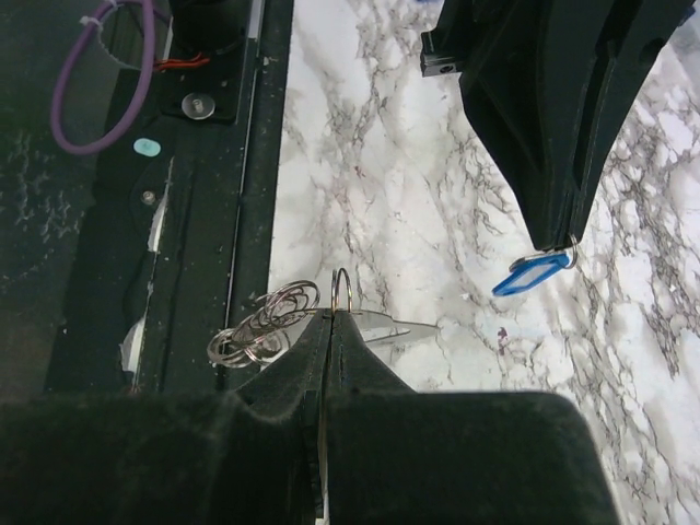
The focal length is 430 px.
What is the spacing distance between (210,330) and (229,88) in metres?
0.236

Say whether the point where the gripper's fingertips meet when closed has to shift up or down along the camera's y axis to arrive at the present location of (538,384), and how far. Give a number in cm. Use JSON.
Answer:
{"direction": "down", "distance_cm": 8.4}

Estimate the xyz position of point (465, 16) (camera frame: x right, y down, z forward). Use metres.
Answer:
(0.044, -0.098, 0.167)

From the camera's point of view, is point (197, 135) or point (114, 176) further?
point (197, 135)

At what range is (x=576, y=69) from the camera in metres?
0.138

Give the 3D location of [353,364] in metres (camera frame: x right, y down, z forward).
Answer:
(0.000, 0.022, 0.094)

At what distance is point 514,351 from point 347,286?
16.0 centimetres

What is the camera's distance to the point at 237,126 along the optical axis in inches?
16.16

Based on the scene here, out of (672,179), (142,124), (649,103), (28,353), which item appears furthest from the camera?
(649,103)

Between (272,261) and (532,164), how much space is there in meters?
0.245

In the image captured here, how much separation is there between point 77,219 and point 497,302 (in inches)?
14.59

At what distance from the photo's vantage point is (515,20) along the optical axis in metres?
0.144

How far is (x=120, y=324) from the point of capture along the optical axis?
1.092 feet

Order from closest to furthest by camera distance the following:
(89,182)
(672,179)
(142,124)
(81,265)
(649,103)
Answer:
(81,265) → (89,182) → (142,124) → (672,179) → (649,103)

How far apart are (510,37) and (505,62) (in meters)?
0.014

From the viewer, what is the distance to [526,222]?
190 millimetres

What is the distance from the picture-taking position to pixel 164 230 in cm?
36.4

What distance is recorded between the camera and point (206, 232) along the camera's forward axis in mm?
372

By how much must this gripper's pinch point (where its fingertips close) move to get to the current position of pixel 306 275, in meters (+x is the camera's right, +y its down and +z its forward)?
(-0.034, -0.011, 0.222)

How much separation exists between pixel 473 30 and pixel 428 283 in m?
0.243

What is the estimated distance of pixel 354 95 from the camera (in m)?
0.442

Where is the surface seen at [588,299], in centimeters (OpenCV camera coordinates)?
(22.6, 3.2, 40.7)

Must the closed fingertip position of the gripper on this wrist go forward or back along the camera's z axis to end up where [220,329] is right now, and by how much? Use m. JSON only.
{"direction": "forward", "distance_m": 0.200}

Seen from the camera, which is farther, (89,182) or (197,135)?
(197,135)

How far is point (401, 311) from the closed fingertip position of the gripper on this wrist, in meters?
0.231

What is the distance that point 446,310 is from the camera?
0.381 m

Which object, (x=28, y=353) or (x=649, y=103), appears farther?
(x=649, y=103)
